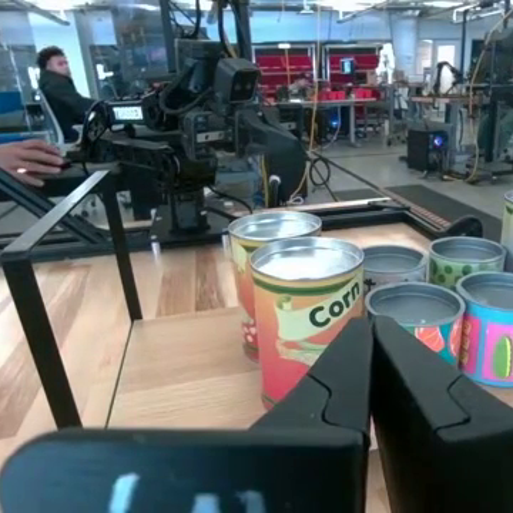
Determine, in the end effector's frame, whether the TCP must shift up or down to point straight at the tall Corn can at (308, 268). Move the gripper down.
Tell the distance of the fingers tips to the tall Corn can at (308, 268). Estimated at 16.1 cm.
